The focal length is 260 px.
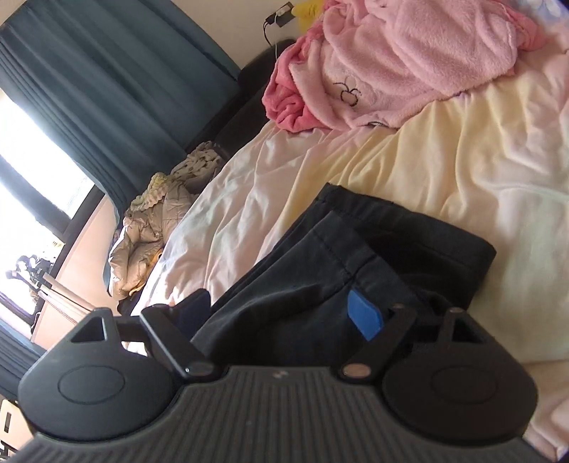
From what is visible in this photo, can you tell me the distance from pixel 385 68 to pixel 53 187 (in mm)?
1867

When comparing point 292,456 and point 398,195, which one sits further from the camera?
point 398,195

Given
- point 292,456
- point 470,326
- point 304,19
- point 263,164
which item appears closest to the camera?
point 292,456

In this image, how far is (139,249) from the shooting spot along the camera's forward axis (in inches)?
41.19

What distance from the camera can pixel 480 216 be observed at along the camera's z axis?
171 mm

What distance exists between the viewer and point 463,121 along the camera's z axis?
9.08 inches

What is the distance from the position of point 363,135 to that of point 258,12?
1.197 meters

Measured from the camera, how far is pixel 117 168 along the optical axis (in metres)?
1.275

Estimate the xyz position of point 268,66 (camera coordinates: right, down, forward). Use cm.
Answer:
(-5.2, -86.7, 122.2)

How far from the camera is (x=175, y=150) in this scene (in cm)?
144.8

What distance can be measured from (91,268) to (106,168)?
0.616 metres

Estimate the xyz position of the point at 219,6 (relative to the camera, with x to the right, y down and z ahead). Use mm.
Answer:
(-332, -1269, 1091)

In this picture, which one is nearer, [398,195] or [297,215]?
[398,195]

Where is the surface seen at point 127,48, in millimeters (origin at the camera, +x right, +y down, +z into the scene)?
(-928, -1112, 1147)

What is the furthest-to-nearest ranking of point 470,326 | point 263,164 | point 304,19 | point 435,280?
point 304,19 > point 263,164 > point 435,280 > point 470,326

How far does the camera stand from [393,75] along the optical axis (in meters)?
0.307

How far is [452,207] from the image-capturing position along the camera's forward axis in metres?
0.197

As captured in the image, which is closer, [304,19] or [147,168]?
[304,19]

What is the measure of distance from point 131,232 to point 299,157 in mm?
916

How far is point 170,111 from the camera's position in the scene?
1406 mm

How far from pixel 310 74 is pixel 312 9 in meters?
0.558

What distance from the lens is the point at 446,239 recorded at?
0.565 ft

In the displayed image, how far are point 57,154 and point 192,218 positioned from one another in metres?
1.489
